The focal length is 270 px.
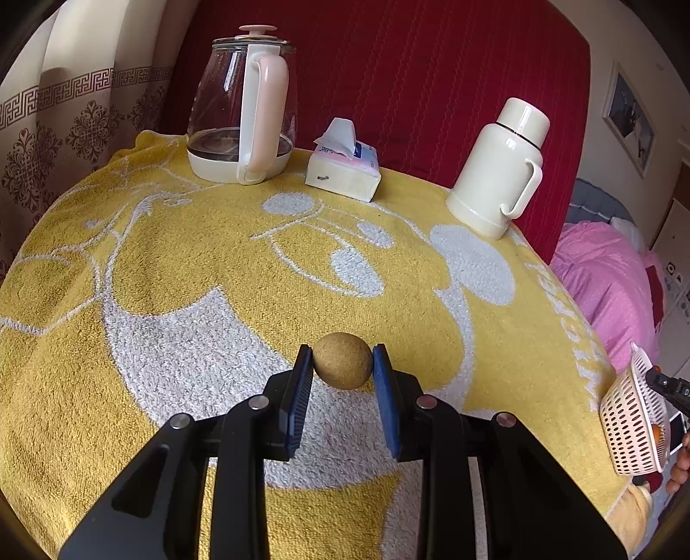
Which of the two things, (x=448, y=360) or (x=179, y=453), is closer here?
(x=179, y=453)

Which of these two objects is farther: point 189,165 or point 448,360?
point 189,165

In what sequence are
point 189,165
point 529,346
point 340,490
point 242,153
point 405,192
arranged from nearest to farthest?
point 340,490
point 529,346
point 242,153
point 189,165
point 405,192

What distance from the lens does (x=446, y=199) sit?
0.444m

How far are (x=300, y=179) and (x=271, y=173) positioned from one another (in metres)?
0.042

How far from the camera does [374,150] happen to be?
15.26 inches

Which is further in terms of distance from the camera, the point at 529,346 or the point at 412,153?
the point at 412,153

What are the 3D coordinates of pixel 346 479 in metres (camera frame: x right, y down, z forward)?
(0.002, 0.102, 0.111)

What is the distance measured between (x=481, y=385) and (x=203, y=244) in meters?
0.254

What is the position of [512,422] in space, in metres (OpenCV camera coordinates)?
(0.054, 0.044, 0.063)

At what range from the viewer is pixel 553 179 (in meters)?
0.848

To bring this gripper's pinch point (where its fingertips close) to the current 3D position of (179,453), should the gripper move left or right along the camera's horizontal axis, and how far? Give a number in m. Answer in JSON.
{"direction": "left", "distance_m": 0.044}

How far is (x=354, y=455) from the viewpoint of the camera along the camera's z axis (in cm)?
12.3

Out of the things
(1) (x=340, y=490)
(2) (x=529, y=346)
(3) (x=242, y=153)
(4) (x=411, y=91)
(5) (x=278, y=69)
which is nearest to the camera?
(1) (x=340, y=490)

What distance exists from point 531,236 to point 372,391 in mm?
1198

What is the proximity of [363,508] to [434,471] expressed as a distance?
0.086 metres

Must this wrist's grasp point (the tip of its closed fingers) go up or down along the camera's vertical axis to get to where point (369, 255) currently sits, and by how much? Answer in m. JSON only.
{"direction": "up", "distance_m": 0.062}

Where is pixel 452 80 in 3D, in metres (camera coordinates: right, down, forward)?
(0.389, -0.720, 0.672)

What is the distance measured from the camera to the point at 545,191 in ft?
2.861

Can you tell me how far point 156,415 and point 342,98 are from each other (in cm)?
89.8

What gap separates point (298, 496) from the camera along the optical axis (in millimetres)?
98

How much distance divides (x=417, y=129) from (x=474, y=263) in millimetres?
687

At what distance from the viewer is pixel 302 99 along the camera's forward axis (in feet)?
2.267

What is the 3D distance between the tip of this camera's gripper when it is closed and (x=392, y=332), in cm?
7.5

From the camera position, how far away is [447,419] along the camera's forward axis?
6.9 cm

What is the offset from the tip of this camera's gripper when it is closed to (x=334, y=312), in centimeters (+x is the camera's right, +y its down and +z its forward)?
(-0.5, -1.4, 6.3)

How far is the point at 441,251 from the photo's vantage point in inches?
11.75
